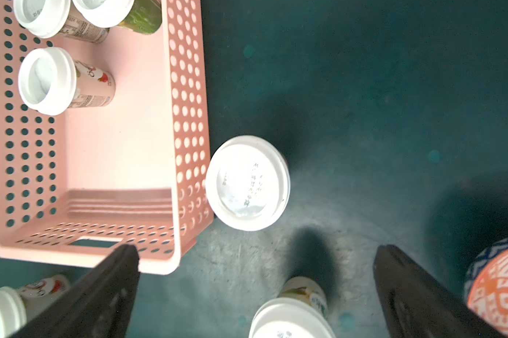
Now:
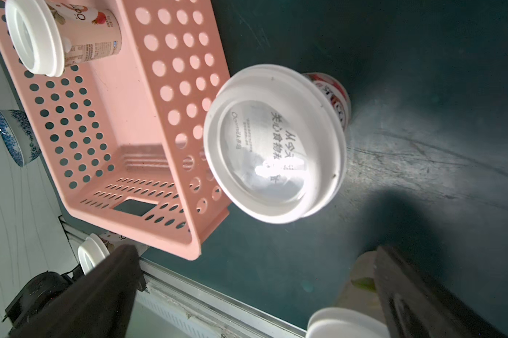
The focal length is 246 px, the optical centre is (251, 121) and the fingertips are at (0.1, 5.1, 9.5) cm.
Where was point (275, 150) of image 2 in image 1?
[250, 185]
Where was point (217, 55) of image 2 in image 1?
[205, 125]
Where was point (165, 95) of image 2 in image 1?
[177, 144]
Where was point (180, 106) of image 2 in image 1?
[182, 153]
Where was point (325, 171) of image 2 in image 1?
[279, 196]
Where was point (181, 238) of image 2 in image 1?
[159, 257]
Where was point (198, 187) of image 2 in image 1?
[191, 209]
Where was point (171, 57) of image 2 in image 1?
[183, 120]
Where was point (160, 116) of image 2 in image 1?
[173, 158]
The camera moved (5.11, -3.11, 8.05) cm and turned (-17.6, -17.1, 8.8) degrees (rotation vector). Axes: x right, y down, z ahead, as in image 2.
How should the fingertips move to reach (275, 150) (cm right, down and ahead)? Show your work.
Same point in image 1: (250, 185)
Lens distortion: small
Corrected for the turn = (250, 185) rotated by (17.6, 17.1, -8.8) degrees = (329, 103)
Parallax in x = 329 - 275 = 54 px
Pixels from centre = 329 - 251 = 78 px
Depth = (focal length × move right - pixels from centre × move ahead) / parallax = (246 × 5.11 - 78 × 8.05) / 54 = (1257.06 - 627.9) / 54 = 629.16 / 54 = 11.7 cm
Right of the camera = (x - centre x) × depth / focal length = (275 - 251) × 11.7 / 246 = 1.1 cm
Down from the camera = (y - centre y) × depth / focal length = (150 - 121) × 11.7 / 246 = 1.4 cm
From the fingertips = (right, down, depth) - fingertips = (1.1, 1.4, 11.7) - (0.1, 5.1, 9.5) = (1.0, -3.7, 2.2) cm
Between the fingers? no
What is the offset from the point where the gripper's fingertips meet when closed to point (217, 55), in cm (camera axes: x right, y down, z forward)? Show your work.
Same point in image 1: (205, 125)
Lens distortion: small
Corrected for the turn = (205, 125) rotated by (17.6, 17.1, -8.8) degrees = (274, 49)
Parallax in x = 274 - 217 = 57 px
Pixels from centre = 274 - 251 = 23 px
Depth = (focal length × move right - pixels from centre × move ahead) / parallax = (246 × 5.11 - 23 × 8.05) / 57 = (1257.06 - 185.15) / 57 = 1071.91 / 57 = 18.8 cm
Right of the camera ≈ -2.6 cm
Down from the camera ≈ -4.7 cm
From the fingertips = (right, down, depth) - fingertips = (-2.6, -4.7, 18.8) - (0.1, 5.1, 9.5) = (-2.7, -9.8, 9.3) cm
Between the fingers? no
